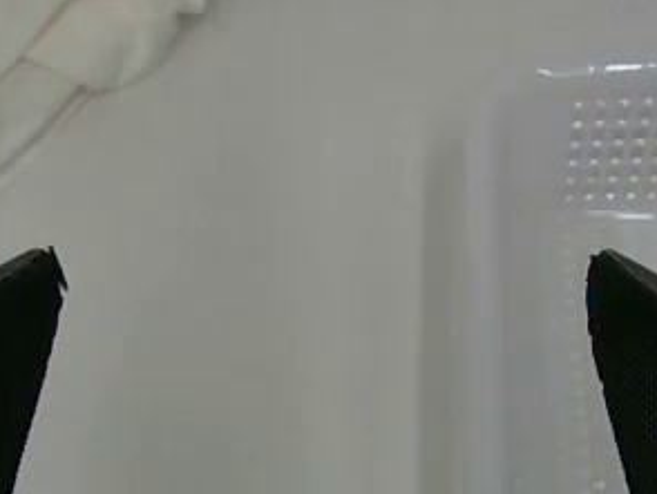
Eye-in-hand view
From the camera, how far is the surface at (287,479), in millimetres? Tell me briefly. The surface at (287,479) is at a depth of 454 mm.
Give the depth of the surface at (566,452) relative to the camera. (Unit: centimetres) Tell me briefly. Along the camera's viewing axis, the surface at (566,452) is 43.2 cm out.
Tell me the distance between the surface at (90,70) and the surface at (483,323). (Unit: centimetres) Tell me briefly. The real-world distance between the surface at (90,70) and the surface at (483,323) is approximately 31.0 cm.
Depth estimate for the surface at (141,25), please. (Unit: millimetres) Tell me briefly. The z-distance from the camera to the surface at (141,25) is 543 mm.
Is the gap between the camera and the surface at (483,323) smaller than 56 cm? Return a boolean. True
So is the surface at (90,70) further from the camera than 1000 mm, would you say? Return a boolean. False
